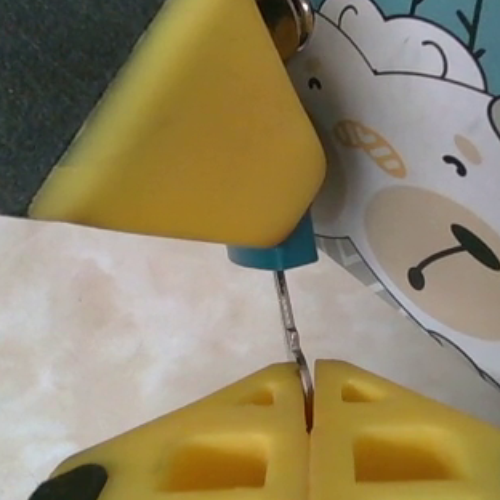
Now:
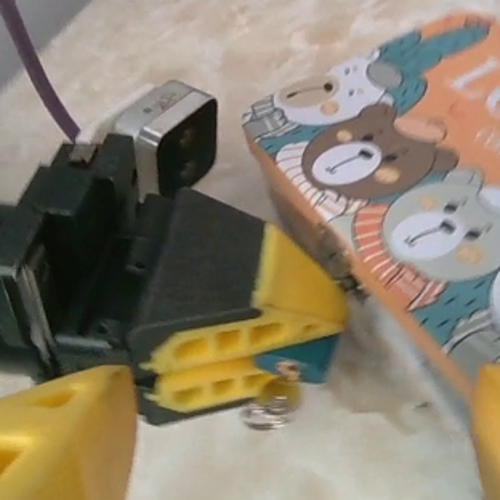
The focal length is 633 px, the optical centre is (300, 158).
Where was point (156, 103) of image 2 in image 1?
out of view
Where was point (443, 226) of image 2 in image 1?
moved
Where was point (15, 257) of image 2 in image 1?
out of view
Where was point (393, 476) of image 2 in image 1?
[197, 274]
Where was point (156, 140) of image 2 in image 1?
out of view
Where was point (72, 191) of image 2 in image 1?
out of view
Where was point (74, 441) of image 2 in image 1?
on the gripper
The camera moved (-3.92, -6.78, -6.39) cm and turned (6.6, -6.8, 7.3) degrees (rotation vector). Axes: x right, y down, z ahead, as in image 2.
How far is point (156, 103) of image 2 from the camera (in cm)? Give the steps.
Same point in image 1: out of view, so can't triangulate
Estimated depth ≈ 26.3 cm
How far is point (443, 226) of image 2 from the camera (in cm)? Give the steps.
Same point in image 1: it moved, so can't triangulate
Estimated depth ≈ 21.0 cm
